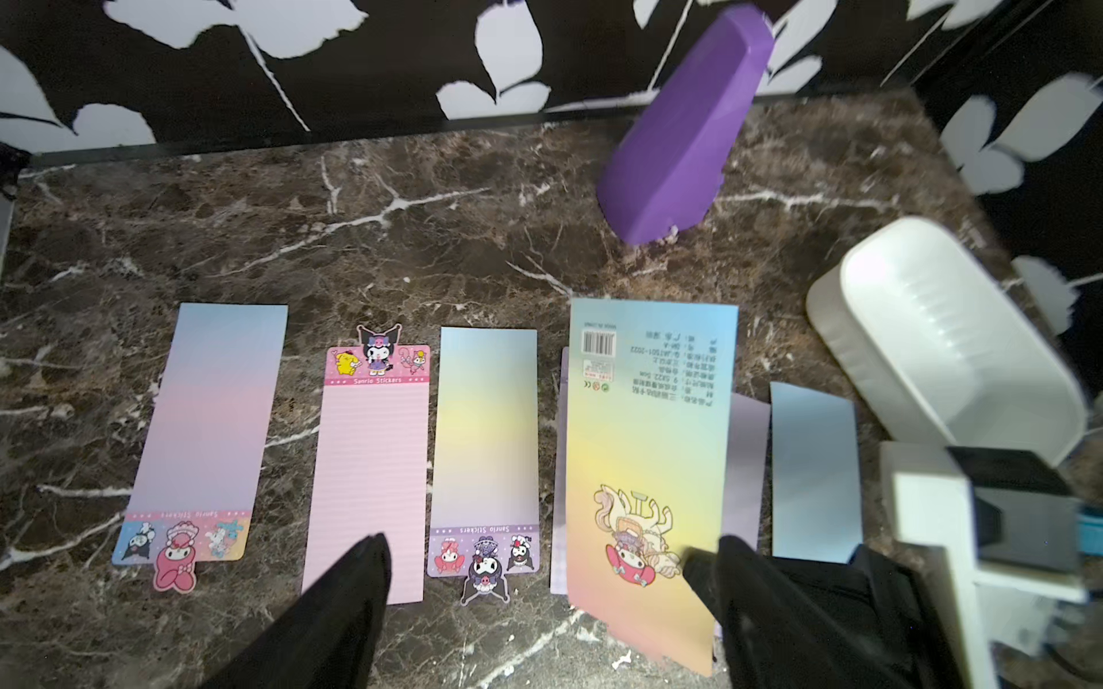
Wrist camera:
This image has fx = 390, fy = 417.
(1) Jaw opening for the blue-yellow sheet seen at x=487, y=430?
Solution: 3.7 inches
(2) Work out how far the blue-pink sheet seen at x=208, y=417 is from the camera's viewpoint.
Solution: 13.3 inches
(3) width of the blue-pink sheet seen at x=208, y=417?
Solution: 3.9 inches
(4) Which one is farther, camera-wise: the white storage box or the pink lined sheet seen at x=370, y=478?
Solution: the white storage box
